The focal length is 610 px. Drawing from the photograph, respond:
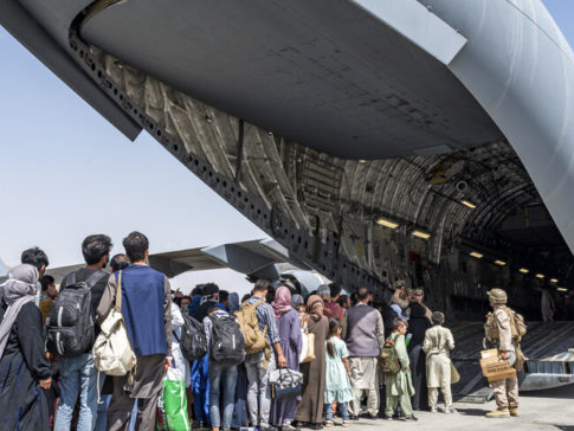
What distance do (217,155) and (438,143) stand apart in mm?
5128

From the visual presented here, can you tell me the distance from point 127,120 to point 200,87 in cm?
158

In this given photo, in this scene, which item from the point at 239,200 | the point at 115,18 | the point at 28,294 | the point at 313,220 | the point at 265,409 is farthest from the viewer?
the point at 313,220

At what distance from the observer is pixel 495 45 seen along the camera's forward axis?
8499mm

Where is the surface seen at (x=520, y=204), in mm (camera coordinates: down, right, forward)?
(-370, 7924, 21663)

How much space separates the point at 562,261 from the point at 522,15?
2236cm

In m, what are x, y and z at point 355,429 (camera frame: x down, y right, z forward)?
(2.61, 0.83, 7.44)

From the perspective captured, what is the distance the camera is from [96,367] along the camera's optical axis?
4.47 meters

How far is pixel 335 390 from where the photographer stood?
25.8 feet

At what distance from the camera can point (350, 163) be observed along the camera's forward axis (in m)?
14.9

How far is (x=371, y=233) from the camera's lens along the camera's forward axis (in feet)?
50.9

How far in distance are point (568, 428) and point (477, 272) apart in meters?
14.3

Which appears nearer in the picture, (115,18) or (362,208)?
(115,18)

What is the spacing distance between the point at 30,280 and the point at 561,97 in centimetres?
852

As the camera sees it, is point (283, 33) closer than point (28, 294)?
No

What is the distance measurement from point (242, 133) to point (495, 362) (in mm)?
6298

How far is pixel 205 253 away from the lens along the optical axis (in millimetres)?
18519

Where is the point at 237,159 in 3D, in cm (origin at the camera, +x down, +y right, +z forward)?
(-111, -99, 1194)

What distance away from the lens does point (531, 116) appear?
925 centimetres

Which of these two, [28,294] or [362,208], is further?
[362,208]

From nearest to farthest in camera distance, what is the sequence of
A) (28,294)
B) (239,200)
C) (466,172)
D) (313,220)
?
1. (28,294)
2. (239,200)
3. (313,220)
4. (466,172)

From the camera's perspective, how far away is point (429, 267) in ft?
60.0

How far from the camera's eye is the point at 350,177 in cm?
1495
